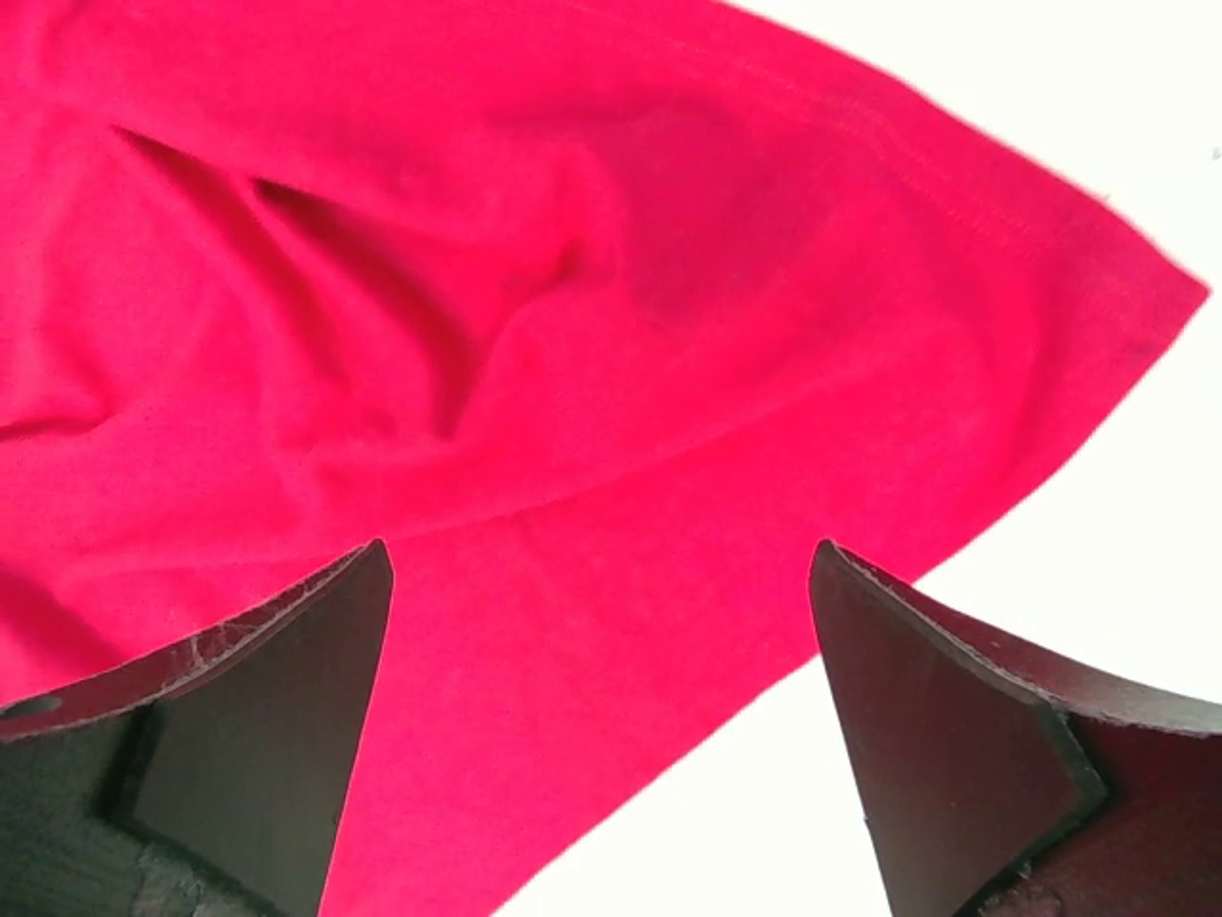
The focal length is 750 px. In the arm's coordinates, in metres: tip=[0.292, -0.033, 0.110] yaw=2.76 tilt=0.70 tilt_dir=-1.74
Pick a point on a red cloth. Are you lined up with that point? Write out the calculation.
Red cloth: pixel (600, 304)
Going straight down, the gripper lands at: (653, 470)
Gap right in the picture: about -0.016 m
Gap up in the picture: about 0.053 m
Picture right, in the arm's axes = (cos(yaw), sin(yaw)) = (cos(2.76), sin(2.76)) = (-0.928, 0.372)
Picture up, in the arm's axes = (-sin(yaw), cos(yaw)) = (-0.372, -0.928)
Move = gap right * picture right + gap up * picture up = -0.016 * (-0.928, 0.372) + 0.053 * (-0.372, -0.928) = (-0.005, -0.055) m
Goal = tip + move = (0.292, -0.033) + (-0.005, -0.055) = (0.287, -0.088) m
Distance to move = sqrt((-0.005)^2 + (-0.055)^2) = 0.055 m
Lined up (within 0.02 m)? 0.055 >= 0.02, so no
